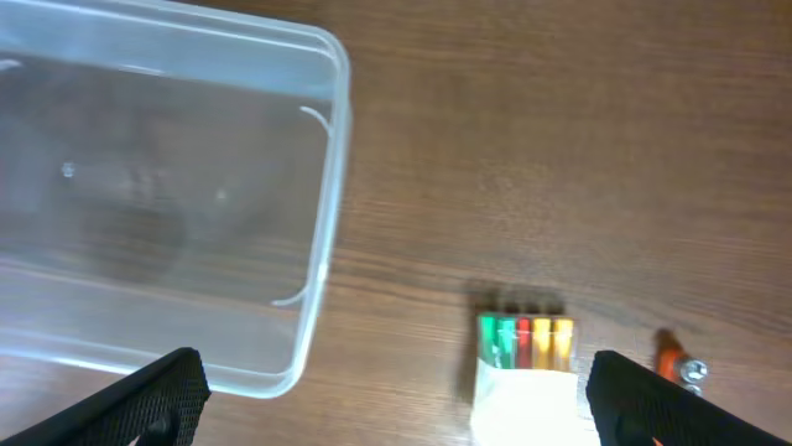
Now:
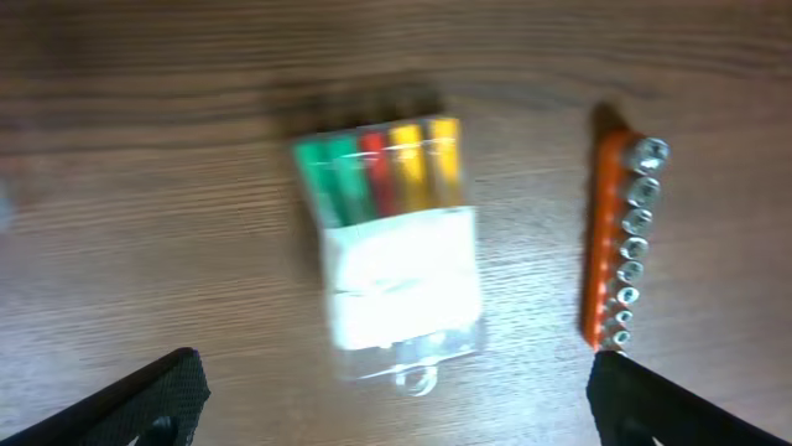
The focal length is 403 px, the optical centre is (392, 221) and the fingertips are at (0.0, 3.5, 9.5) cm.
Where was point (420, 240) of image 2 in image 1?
[541, 388]
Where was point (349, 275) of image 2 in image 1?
[492, 398]
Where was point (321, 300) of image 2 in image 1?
[465, 410]
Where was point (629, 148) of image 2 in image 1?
[680, 362]
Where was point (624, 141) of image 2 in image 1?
[677, 357]
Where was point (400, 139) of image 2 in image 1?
[538, 326]
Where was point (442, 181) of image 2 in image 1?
[558, 355]
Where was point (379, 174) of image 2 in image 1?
[523, 343]
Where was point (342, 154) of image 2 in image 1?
[506, 327]
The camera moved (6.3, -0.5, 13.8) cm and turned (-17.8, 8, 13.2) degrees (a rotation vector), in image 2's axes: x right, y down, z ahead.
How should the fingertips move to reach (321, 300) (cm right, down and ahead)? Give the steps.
Same point in image 1: (465, 410)
Lens distortion: small
With the camera's turn undone = (465, 410) rotated by (17.8, -8, -13.2) degrees = (428, 259)
Disparity in x = 428 - 321 = 107 px
Pixels from centre = 428 - 392 = 36 px
Depth = (focal length * move right - pixels from centre * move ahead) / disparity = (403 * 6.3 - 36 * 13.8) / 107 = (2538.9 - 496.8) / 107 = 2042.1 / 107 = 19.1 cm
Right of the camera = (x - centre x) * depth / focal length = (321 - 392) * 19.1 / 403 = -3.4 cm
Down from the camera = (y - centre y) * depth / focal length = (300 - 221) * 19.1 / 403 = 3.7 cm
From the fingertips = (right, down, depth) - fingertips = (-3.4, 3.7, 19.1) - (0.0, 3.5, 9.5) = (-3.4, 0.2, 9.6) cm
Between the fingers? no
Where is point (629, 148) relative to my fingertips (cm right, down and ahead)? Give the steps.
Same point in image 1: (680, 362)
Lens distortion: small, but the parallax is too slight for a reliable depth
Depth ~ 17.4 cm
Right of the camera = (x - centre x) * depth / focal length = (629 - 392) * 17.4 / 403 = 10.2 cm
Down from the camera = (y - centre y) * depth / focal length = (148 - 221) * 17.4 / 403 = -3.2 cm
From the fingertips = (right, down, depth) - fingertips = (10.2, -3.2, 17.4) - (0.0, 3.5, 9.5) = (10.2, -6.7, 7.9) cm
Between the fingers? no
